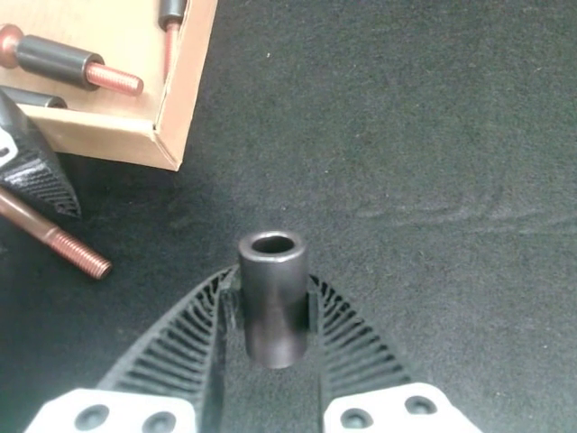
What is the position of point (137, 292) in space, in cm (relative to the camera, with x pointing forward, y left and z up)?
(19.1, 7.5, -3.6)

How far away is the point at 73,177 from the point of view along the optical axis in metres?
0.201

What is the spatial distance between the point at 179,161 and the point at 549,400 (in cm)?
20.8

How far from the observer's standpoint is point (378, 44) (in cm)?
22.2

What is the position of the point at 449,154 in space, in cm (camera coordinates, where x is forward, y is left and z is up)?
(21.1, -7.9, 3.2)

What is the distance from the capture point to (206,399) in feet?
0.268

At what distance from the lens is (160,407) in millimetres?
74

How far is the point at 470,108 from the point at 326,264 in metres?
0.113

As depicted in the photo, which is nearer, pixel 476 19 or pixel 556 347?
pixel 556 347

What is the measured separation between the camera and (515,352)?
192 millimetres

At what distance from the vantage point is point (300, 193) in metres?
0.204

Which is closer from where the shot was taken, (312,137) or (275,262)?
(275,262)

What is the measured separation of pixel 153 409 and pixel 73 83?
0.592 ft

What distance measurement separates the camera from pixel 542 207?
0.678 ft

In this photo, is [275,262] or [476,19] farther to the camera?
[476,19]

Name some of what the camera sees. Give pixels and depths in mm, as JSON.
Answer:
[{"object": "upright dark grey metal sleeve", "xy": [272, 308], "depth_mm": 113}]

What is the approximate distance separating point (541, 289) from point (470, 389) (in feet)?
0.196

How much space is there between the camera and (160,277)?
19.3cm
